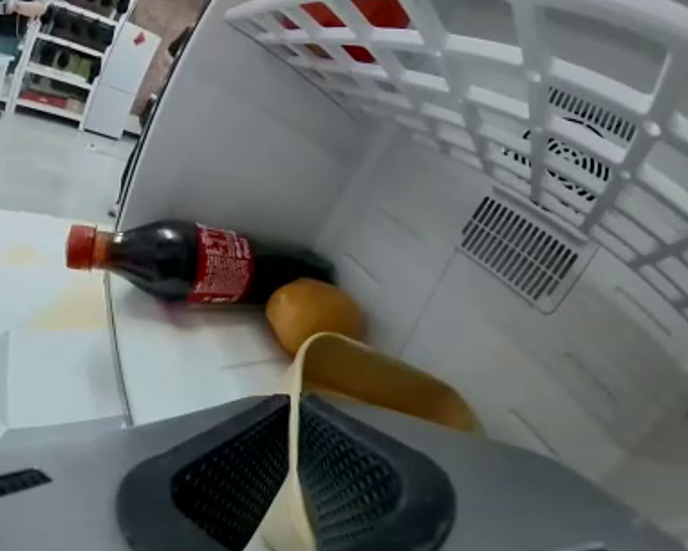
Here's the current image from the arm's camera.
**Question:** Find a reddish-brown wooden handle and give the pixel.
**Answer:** I can't see the reddish-brown wooden handle here.

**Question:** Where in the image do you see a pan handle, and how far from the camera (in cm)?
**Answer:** No pan handle in view, so I can't say.

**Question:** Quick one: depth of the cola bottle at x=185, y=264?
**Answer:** about 16.3 centimeters

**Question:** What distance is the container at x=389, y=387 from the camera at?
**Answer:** about 18.0 centimeters

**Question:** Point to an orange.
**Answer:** x=311, y=313

